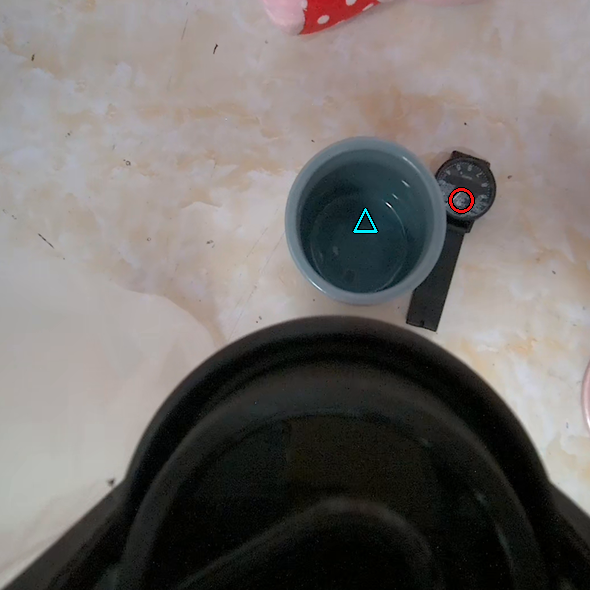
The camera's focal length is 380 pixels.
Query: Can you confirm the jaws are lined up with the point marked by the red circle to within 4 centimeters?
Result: No
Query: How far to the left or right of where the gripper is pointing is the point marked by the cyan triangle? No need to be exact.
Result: I need to move sideways to line up with the point marked by the cyan triangle, and the move is 2 centimeters to the right.
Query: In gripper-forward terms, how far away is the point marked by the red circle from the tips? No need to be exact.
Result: In the gripper's forward direction, the gap from the tips to the point marked by the red circle measures 18 centimeters.
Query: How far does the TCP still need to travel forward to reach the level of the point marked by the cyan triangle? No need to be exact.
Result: Counting only the direction the gripper points, the point marked by the cyan triangle is ahead of the jaw tips by 17 centimeters.
